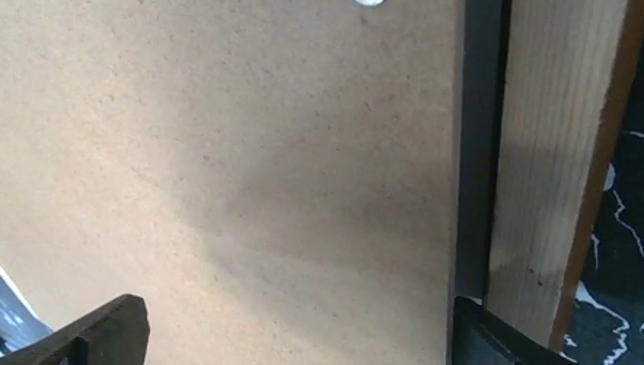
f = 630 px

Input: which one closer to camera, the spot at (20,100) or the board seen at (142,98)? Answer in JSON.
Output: {"value": "board seen at (142,98)"}
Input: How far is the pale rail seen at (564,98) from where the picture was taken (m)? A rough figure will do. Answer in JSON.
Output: {"value_m": 0.10}
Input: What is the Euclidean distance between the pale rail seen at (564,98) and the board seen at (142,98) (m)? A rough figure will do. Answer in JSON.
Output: {"value_m": 0.11}
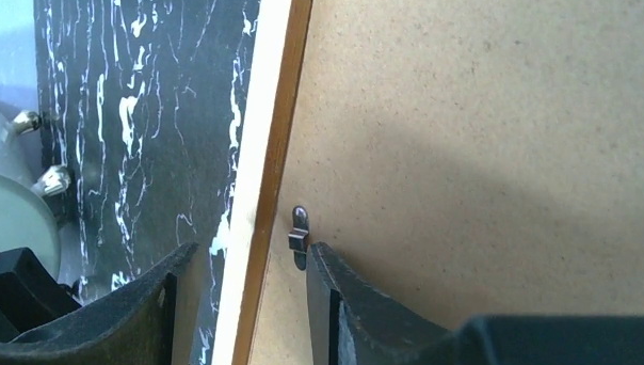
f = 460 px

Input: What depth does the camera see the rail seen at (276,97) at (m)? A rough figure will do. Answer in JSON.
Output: {"value_m": 0.16}
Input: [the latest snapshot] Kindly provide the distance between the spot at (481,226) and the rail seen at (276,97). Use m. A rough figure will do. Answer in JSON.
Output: {"value_m": 0.08}
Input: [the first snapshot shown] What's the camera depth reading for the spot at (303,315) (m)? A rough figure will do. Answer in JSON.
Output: {"value_m": 0.19}
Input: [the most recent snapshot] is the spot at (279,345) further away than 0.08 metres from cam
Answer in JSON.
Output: {"value": true}
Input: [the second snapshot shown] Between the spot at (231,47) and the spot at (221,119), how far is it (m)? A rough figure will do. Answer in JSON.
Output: {"value_m": 0.03}
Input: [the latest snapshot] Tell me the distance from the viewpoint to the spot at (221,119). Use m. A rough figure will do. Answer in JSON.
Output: {"value_m": 0.21}
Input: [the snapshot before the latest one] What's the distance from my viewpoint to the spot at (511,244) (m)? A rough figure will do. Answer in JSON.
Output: {"value_m": 0.12}
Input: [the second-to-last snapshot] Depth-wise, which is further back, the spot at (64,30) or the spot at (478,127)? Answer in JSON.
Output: {"value": "spot at (64,30)"}
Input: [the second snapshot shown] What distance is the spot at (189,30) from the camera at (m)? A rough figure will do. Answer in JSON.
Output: {"value_m": 0.22}
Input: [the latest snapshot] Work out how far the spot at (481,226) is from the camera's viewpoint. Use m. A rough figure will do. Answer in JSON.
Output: {"value_m": 0.11}
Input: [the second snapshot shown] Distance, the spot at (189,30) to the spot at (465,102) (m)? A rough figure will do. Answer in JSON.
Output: {"value_m": 0.15}
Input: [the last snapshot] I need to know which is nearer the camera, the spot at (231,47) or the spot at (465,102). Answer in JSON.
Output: {"value": "spot at (465,102)"}
